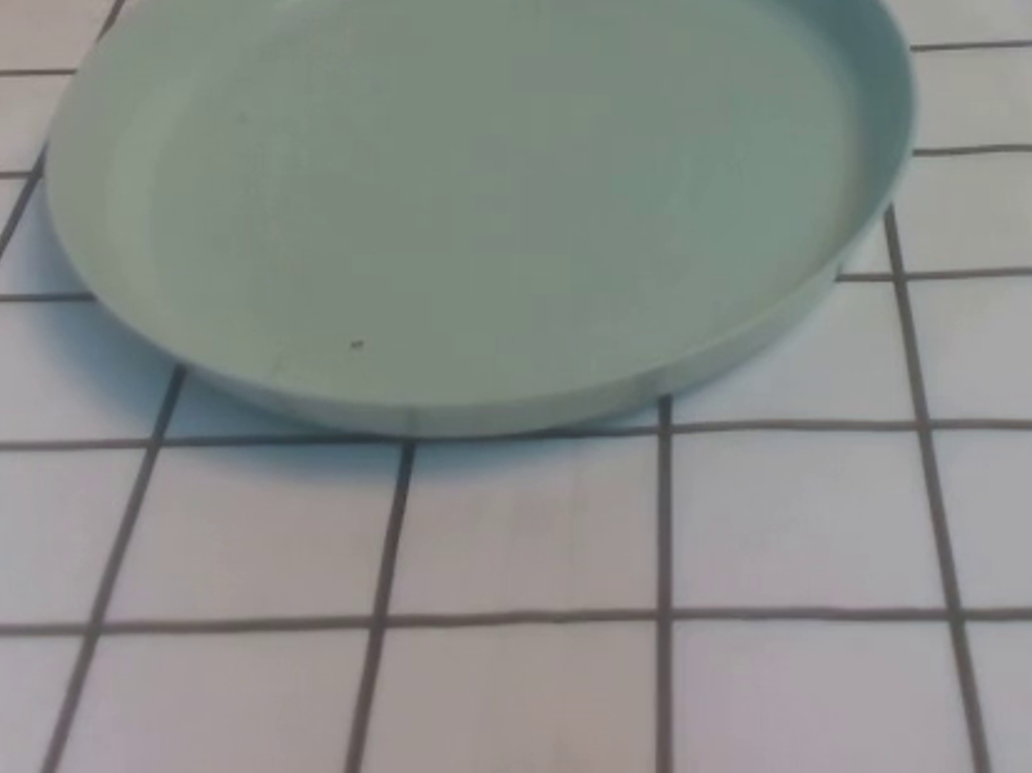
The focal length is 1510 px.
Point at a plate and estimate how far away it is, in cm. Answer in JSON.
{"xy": [462, 155], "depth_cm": 35.0}
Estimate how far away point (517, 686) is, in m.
0.250
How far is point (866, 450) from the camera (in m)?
0.284
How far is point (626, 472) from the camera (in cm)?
28.3
